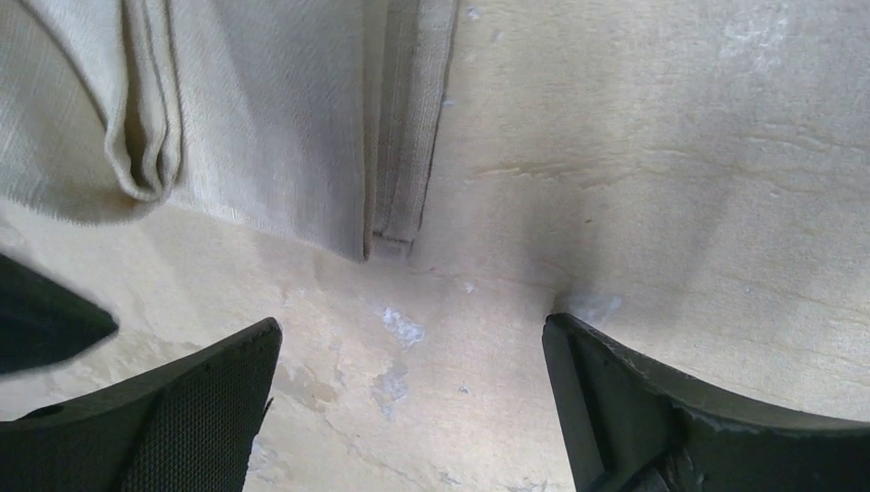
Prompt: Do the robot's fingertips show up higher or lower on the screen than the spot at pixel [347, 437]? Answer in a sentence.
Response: In the image, the robot's fingertips appear higher than the spot at pixel [347, 437].

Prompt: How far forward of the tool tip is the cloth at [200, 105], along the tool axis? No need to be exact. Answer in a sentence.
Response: The gripper's remaining advance to be level with the cloth at [200, 105] is 32 millimetres.

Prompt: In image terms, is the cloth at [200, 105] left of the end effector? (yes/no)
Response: Yes.

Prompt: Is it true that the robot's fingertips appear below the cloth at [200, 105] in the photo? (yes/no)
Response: Yes.

